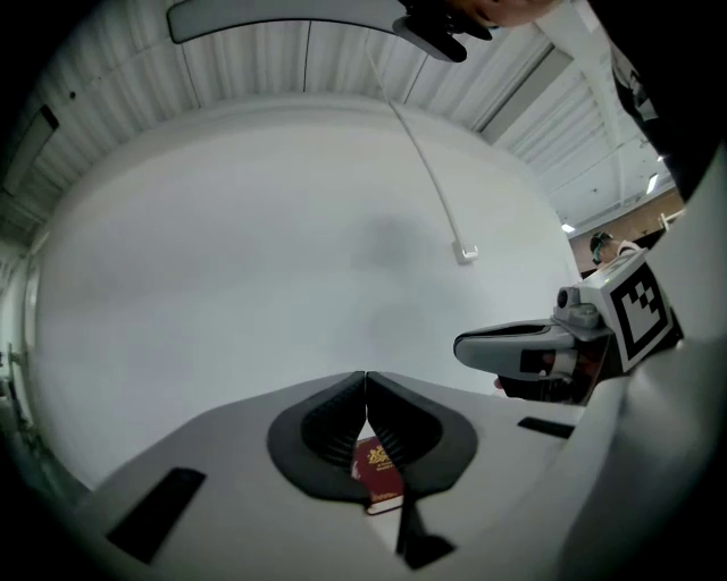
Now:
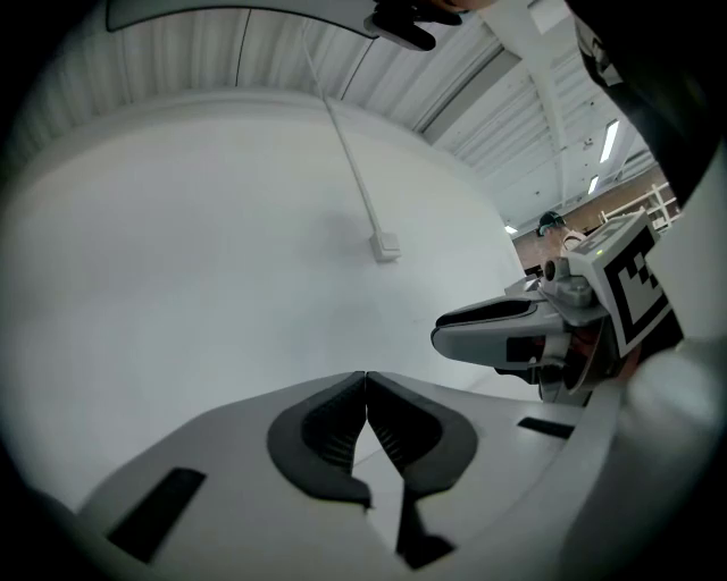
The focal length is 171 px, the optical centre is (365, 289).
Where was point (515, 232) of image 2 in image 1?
[572, 230]
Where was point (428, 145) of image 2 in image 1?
[487, 145]
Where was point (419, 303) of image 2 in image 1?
[487, 300]
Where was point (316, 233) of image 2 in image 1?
[411, 238]
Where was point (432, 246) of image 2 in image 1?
[497, 250]
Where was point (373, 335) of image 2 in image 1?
[452, 323]
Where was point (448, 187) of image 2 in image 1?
[509, 189]
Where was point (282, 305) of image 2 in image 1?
[390, 296]
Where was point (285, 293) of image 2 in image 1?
[393, 286]
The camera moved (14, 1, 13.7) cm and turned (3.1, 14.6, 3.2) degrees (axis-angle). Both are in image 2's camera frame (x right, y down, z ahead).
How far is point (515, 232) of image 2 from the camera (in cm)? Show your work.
Match in image 1: (572, 230)
Lens distortion: too large to triangulate
Estimated depth ≈ 346.3 cm
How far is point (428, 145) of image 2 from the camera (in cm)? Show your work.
Match in image 1: (487, 145)
Lens distortion: too large to triangulate
Estimated depth ≈ 120.1 cm
